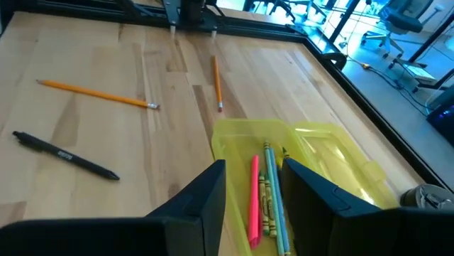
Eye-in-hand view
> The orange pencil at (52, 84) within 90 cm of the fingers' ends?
yes
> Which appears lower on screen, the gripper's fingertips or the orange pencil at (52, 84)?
the gripper's fingertips
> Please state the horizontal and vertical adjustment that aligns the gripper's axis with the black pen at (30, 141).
26.3 cm to the left, 5.9 cm down
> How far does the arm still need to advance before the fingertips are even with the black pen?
16.5 cm
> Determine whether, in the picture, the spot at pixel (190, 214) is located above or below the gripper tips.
below
